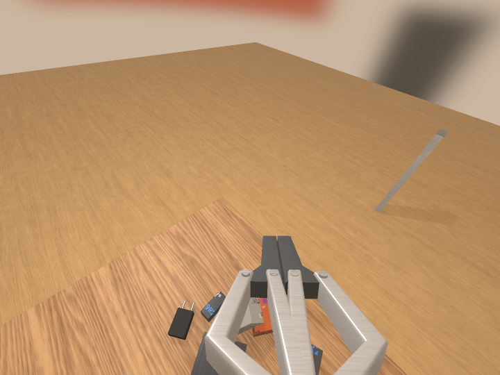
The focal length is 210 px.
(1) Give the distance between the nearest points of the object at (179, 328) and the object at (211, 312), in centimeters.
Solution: About 1.4 cm
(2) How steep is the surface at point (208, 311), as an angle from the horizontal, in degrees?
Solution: About 1°
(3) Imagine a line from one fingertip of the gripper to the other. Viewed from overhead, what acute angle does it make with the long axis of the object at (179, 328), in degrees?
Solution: About 80°
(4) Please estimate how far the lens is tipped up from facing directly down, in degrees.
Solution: About 44°
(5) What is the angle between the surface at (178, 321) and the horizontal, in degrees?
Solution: About 1°
